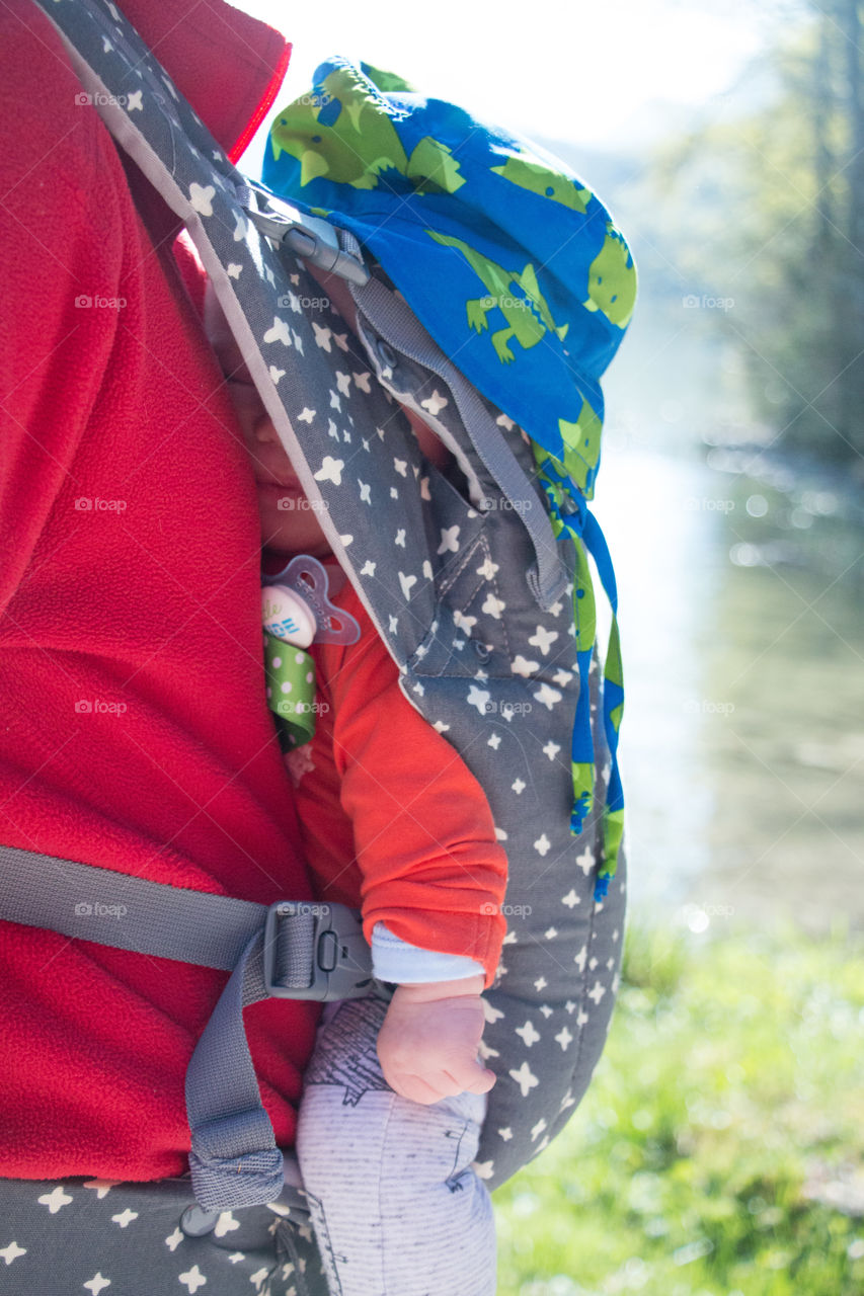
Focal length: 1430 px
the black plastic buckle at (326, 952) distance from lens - 71.0 cm.
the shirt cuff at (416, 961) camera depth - 70.6 cm.
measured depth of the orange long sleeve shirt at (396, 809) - 72.0 cm.
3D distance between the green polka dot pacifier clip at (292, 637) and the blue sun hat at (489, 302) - 20.0 cm.
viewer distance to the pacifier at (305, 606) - 74.0 cm.
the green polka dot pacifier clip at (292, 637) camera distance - 73.8 cm.
